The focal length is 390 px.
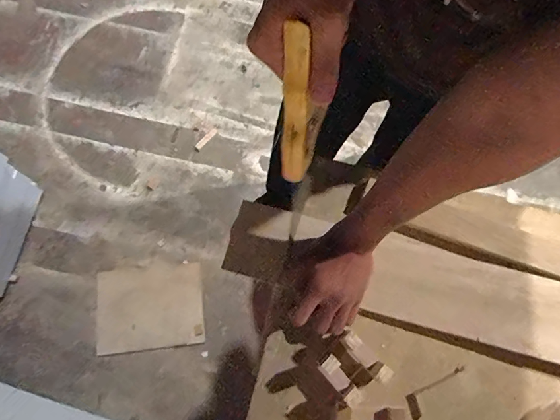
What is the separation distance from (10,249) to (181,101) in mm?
742

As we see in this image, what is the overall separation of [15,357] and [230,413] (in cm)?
68.9

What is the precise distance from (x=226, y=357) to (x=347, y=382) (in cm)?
78.8

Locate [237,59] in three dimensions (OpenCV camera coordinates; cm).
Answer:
(-16.2, -57.3, 147.0)

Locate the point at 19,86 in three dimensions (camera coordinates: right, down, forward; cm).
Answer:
(-96.2, -45.5, 142.8)

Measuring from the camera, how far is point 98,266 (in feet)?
4.136

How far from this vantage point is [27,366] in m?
1.176

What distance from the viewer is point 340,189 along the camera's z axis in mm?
554

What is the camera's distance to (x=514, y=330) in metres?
0.485

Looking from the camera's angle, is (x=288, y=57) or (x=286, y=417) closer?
(x=288, y=57)

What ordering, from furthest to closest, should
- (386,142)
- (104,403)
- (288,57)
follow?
(104,403) > (386,142) > (288,57)

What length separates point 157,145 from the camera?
53.83 inches

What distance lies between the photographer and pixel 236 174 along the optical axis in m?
1.349

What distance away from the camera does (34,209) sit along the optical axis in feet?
4.187

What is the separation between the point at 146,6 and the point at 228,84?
1.529 feet

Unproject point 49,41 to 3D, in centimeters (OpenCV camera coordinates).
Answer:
(-87.8, -64.2, 147.2)

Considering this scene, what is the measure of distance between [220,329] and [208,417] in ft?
0.784

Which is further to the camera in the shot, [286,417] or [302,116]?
[286,417]

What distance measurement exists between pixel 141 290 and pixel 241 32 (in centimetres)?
103.6

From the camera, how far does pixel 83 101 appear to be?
1409 mm

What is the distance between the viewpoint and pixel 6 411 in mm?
1105

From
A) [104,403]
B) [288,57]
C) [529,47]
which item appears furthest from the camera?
[104,403]

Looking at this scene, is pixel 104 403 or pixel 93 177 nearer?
pixel 104 403
